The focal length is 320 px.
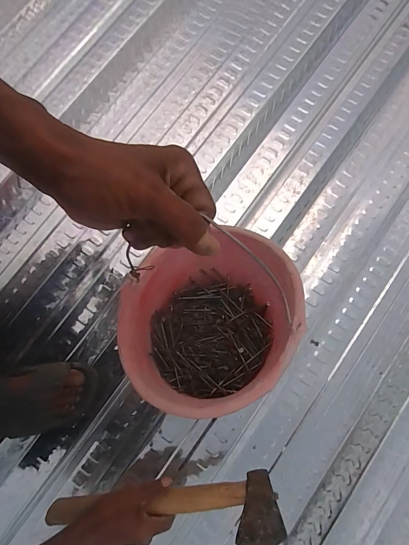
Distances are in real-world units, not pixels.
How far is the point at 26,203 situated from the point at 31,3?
1.773 feet

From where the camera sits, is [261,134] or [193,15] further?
[193,15]

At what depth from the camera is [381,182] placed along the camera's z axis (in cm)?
65.9

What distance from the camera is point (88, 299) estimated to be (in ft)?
1.950

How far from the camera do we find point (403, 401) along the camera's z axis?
54.4 centimetres

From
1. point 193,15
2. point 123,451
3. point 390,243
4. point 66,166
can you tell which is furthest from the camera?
point 193,15

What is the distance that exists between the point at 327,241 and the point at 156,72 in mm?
560

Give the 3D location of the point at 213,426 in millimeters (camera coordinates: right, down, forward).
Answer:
(15, 269, 523)

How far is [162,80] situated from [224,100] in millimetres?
182

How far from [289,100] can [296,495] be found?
822 mm

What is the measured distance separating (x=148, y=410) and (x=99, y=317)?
0.652ft

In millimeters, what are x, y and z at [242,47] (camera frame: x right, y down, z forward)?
(82, -474, 751)

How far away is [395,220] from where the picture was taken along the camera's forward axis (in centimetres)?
68.8

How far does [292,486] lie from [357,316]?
345 millimetres

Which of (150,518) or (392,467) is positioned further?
(392,467)

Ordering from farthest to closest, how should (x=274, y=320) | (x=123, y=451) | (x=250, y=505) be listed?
(x=123, y=451), (x=274, y=320), (x=250, y=505)

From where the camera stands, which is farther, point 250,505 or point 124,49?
point 124,49

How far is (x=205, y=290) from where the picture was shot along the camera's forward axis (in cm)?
51.4

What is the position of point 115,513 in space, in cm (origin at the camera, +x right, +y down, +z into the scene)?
(-11.8, 32.2, 39.1)

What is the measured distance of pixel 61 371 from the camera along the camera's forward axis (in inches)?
21.39

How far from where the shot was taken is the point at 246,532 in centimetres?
34.0

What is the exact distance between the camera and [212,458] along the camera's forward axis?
20.41 inches

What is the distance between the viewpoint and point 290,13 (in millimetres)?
785
